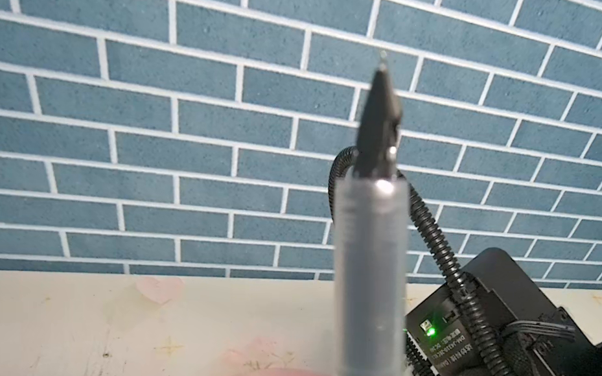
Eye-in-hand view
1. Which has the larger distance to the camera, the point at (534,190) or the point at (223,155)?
The point at (534,190)
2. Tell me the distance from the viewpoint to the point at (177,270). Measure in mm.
~590 mm
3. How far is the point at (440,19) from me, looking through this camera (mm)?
~484 mm
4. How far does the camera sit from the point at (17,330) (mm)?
~476 mm
